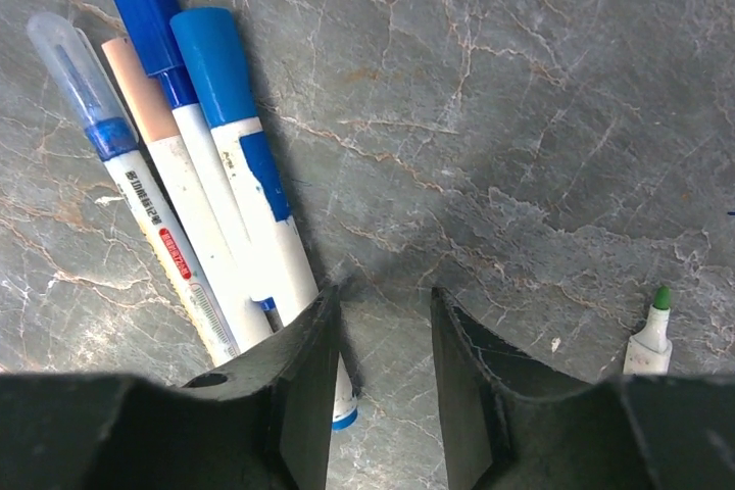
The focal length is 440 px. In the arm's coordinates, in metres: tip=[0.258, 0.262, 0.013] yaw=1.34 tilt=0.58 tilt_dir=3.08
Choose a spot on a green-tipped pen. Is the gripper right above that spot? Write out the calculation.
Green-tipped pen: at (654, 329)
Where the gripper would land: (387, 290)
Offset right in the picture ≈ 0.087 m
Offset up in the picture ≈ -0.005 m
Picture right, in the arm's axes = (cos(yaw), sin(yaw)) = (cos(1.34), sin(1.34)) = (0.229, 0.973)
Picture up, in the arm's axes = (-sin(yaw), cos(yaw)) = (-0.973, 0.229)
Move = offset right * picture right + offset up * picture up = 0.087 * (0.229, 0.973) + (-0.005) * (-0.973, 0.229) = (0.025, 0.084) m
New position = tip + move = (0.258, 0.262) + (0.025, 0.084) = (0.283, 0.346) m
Length of the move = sqrt(0.025^2 + 0.084^2) = 0.088 m
Lined up (within 0.02 m)? 0.088 >= 0.02, so no
